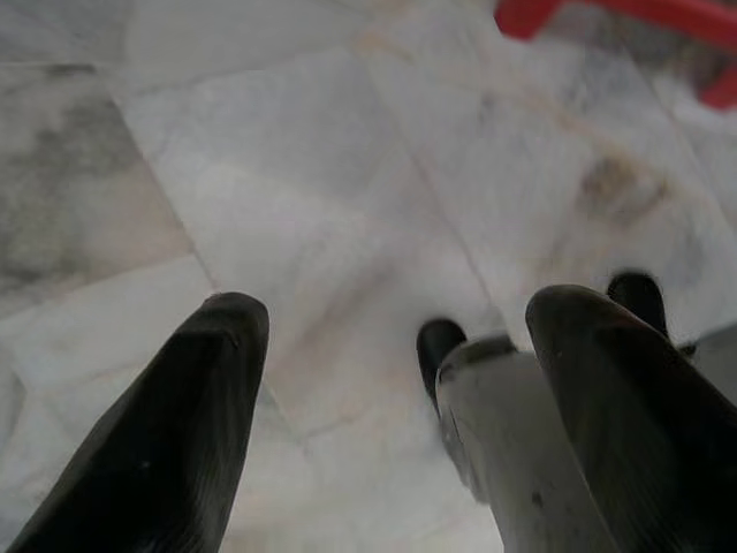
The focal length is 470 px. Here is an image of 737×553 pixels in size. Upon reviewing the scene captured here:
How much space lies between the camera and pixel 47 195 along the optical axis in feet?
2.11

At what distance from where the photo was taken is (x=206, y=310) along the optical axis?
3.33 inches

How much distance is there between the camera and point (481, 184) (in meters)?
0.62

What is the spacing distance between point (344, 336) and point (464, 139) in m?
0.31

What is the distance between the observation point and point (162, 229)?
63.7 cm

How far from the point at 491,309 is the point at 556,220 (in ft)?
0.48

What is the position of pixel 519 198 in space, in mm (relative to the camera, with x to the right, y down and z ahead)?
(196, -102, 625)

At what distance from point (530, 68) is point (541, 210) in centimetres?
18.9

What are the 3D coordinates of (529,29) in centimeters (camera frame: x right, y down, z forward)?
(19.9, -31.4, 59.5)

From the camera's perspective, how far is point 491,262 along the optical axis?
62.5cm

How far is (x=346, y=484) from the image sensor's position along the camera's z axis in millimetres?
630

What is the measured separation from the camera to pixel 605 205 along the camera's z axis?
2.042ft

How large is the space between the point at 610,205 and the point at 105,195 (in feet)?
2.24

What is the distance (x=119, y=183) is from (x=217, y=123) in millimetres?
158

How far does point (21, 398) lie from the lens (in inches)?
25.42

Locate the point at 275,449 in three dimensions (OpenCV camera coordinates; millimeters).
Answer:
(-131, 235, 633)

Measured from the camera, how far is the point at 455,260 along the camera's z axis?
0.63m

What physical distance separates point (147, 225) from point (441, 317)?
0.42m
